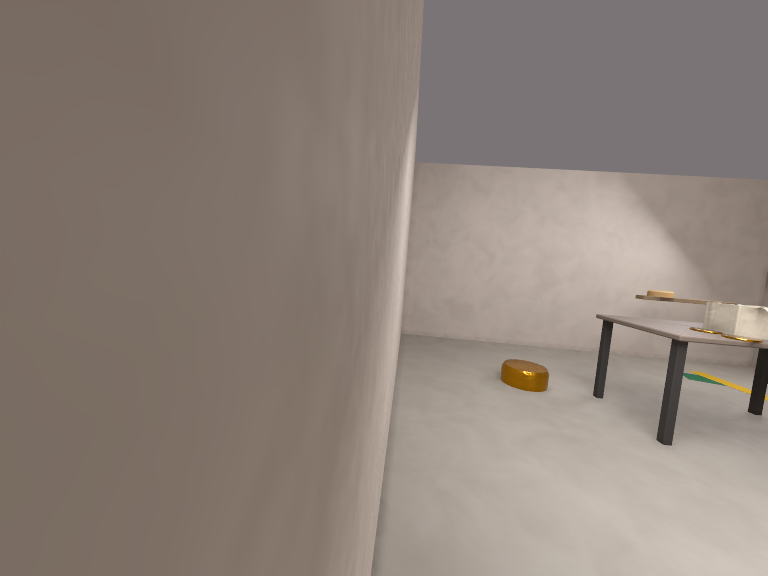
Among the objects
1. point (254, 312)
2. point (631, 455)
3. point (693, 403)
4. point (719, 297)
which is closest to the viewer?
point (254, 312)

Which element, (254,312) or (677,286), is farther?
(677,286)

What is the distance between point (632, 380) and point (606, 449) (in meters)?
1.976

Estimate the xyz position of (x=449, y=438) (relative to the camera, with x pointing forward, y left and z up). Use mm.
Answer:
(1953, -427, -980)

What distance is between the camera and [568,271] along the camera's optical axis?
4.568 meters

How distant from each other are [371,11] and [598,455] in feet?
8.186

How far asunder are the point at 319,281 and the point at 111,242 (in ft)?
0.358

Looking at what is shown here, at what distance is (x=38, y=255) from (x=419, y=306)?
4809 mm

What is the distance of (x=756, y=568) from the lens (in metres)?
1.200

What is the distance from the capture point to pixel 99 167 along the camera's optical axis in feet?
0.141

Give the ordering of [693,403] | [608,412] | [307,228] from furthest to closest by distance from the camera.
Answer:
[693,403], [608,412], [307,228]

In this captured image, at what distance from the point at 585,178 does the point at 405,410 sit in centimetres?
438.6

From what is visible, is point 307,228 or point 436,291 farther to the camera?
point 436,291

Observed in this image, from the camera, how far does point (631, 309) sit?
4.532m

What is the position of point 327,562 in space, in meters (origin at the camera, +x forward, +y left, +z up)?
(0.239, 0.045, -0.219)

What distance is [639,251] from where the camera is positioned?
446.3cm

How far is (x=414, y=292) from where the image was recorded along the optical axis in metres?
4.788

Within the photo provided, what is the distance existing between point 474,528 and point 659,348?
499.0 centimetres

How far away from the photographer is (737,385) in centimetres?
349.9

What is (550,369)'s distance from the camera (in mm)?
3572

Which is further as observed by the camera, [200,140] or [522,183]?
[522,183]

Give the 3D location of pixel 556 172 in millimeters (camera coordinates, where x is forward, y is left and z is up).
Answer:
(4479, -2577, 1725)

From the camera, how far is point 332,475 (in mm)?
230
